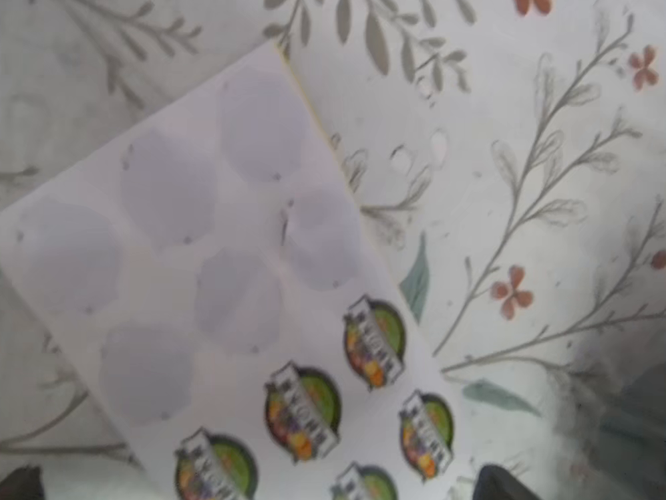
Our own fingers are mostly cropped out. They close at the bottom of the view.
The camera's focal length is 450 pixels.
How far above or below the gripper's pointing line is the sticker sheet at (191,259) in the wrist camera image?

39 millimetres up

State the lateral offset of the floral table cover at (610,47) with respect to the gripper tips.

94 millimetres right

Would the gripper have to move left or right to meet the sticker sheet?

Left

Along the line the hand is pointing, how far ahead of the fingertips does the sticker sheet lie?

24 millimetres

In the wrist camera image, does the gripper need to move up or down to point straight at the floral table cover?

Up

